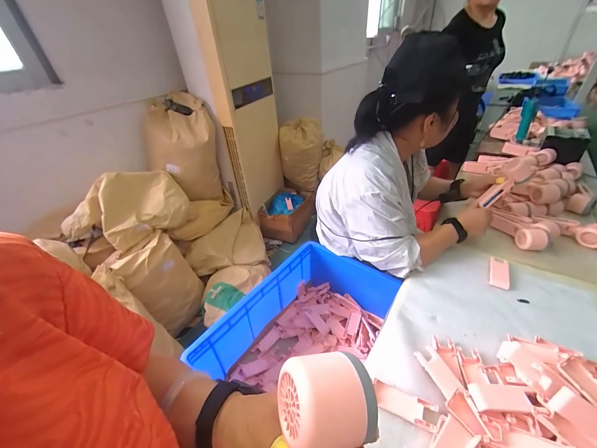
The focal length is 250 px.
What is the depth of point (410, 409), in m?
0.424
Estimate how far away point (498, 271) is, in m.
0.645
